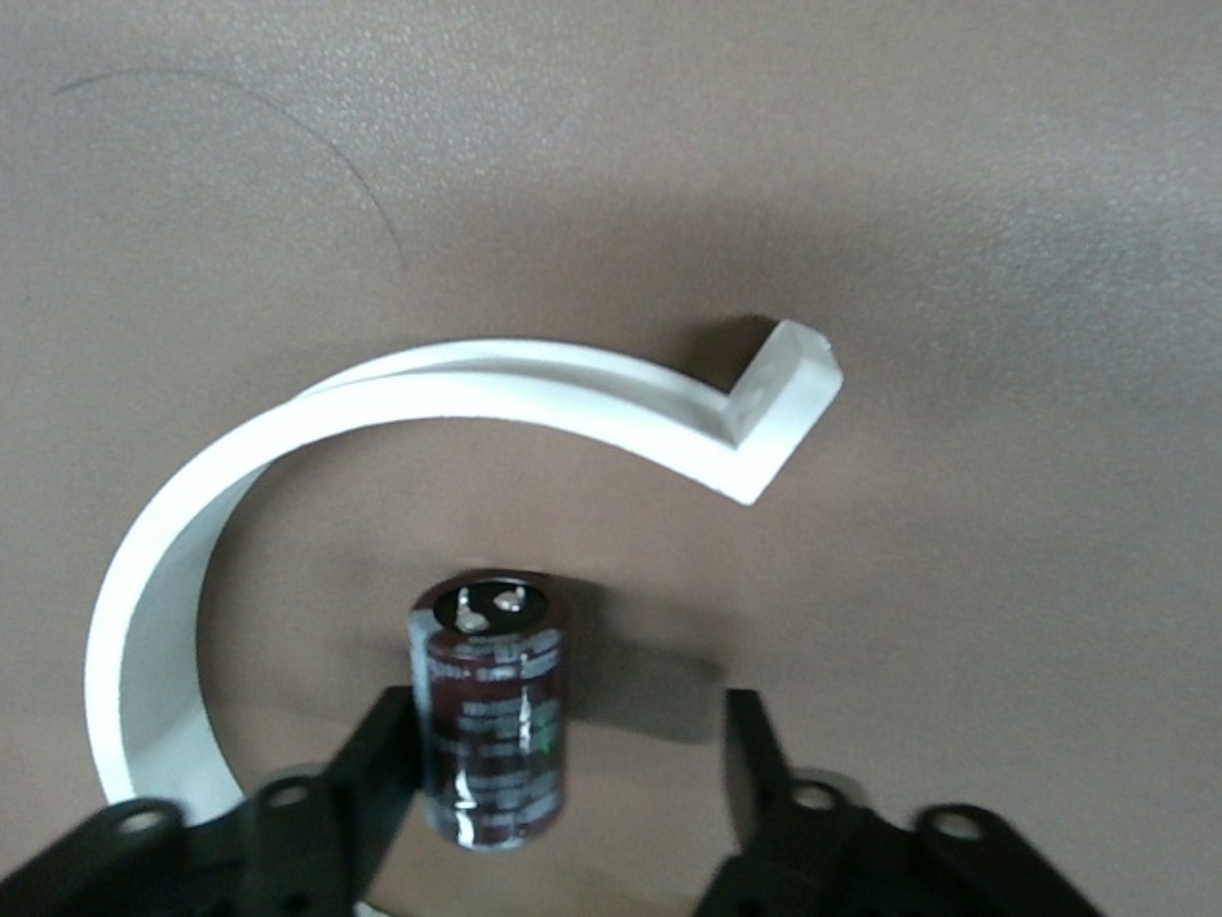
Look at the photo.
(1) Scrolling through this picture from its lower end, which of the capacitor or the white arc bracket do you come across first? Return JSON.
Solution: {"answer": "the capacitor"}
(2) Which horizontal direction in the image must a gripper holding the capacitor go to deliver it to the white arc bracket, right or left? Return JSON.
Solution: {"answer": "right"}
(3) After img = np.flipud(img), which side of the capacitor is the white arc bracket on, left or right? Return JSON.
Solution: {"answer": "right"}
